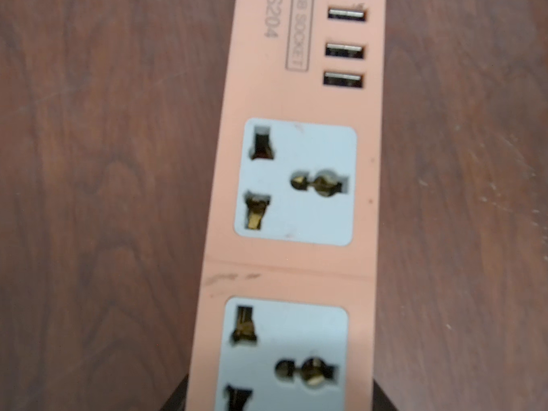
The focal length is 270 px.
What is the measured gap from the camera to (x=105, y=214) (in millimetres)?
110

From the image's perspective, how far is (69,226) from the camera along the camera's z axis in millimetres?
108

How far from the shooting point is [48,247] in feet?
0.348

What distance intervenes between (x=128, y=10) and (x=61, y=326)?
12.6 centimetres

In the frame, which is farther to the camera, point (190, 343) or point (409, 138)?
point (409, 138)

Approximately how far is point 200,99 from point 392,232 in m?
0.099

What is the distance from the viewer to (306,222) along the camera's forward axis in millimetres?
75

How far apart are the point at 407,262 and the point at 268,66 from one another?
3.55 inches

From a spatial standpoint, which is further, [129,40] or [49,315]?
[129,40]

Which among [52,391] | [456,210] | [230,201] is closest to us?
[230,201]

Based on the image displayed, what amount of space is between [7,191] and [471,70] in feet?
0.683

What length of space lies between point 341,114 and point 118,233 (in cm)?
9.3

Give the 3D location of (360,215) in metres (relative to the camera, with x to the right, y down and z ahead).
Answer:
(0.024, 0.003, 0.076)

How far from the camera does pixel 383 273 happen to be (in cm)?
11.2

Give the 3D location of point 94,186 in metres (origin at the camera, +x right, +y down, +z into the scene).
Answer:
(-0.072, -0.007, 0.111)

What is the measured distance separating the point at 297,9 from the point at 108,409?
0.146m

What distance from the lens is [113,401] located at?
0.097m

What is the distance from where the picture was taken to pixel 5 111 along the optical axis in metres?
0.115

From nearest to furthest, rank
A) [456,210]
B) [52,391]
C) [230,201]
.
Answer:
[230,201] → [52,391] → [456,210]

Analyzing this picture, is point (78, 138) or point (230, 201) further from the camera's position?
point (78, 138)

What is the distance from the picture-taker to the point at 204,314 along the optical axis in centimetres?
7.0

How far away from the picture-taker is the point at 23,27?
121 mm

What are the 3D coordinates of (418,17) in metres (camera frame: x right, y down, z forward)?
(0.070, -0.085, 0.135)
